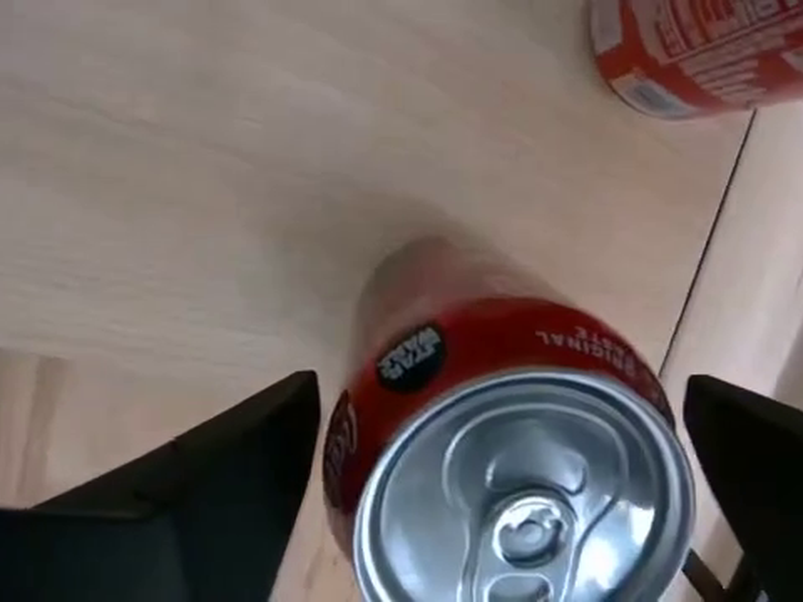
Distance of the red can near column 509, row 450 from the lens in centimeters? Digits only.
8.2
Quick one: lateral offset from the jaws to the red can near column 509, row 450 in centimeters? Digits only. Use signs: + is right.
-0.4
